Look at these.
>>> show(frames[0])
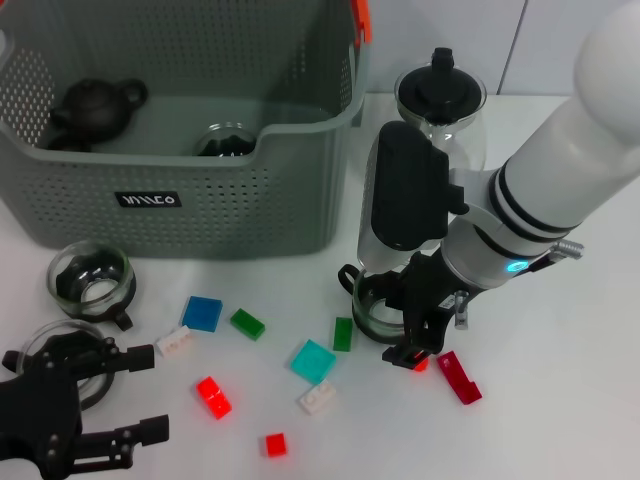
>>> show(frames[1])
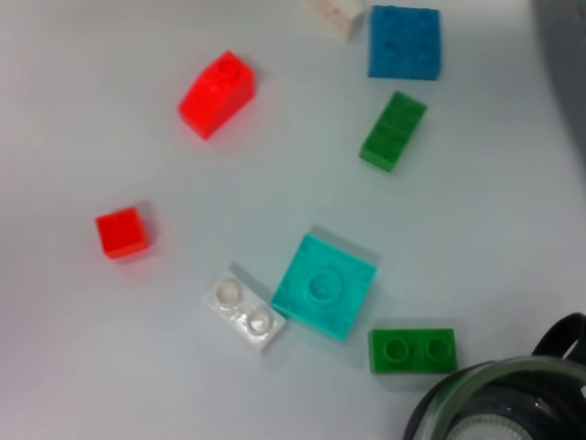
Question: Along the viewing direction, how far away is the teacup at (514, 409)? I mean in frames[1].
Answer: The depth is 21.0 centimeters.

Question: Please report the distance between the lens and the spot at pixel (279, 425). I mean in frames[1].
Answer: The spot at pixel (279, 425) sits about 21.6 centimeters away.

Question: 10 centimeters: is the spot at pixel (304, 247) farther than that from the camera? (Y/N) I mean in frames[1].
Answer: Y

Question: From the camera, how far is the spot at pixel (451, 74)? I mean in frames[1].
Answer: Somewhere near 26.5 centimeters.

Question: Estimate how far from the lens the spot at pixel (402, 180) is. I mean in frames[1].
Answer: I'd say 24.8 centimeters.

